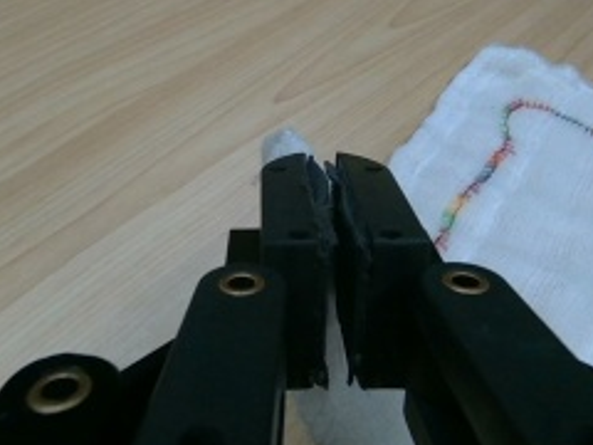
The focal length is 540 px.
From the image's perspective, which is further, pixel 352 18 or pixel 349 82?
pixel 352 18

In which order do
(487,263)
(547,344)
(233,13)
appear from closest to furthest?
(547,344) < (487,263) < (233,13)

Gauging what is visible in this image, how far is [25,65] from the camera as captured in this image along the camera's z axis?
231mm

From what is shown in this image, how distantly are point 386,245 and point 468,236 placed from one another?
5.02 inches

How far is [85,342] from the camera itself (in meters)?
0.168

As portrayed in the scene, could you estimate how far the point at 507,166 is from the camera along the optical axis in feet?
0.715

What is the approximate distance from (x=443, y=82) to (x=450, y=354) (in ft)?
0.649

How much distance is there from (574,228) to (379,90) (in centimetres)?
9.7

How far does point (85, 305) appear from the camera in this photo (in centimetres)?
17.5

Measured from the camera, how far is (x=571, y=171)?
8.62 inches

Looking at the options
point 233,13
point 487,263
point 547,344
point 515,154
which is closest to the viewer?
point 547,344

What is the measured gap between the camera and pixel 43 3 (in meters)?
0.254

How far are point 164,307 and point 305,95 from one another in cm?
11.1

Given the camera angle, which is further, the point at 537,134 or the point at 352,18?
the point at 352,18

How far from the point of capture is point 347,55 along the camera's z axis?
248mm

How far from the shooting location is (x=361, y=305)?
0.274 feet

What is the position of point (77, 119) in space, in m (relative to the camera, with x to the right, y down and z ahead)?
(-0.089, -0.042, 0.217)

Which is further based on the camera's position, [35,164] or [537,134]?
[537,134]

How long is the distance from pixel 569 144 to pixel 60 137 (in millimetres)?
209

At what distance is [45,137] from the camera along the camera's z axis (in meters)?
0.210

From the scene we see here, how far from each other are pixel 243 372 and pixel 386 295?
3.1 centimetres

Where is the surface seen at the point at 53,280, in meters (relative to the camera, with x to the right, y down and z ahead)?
(-0.082, 0.020, 0.178)

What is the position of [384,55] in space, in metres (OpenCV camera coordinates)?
(0.041, -0.078, 0.250)
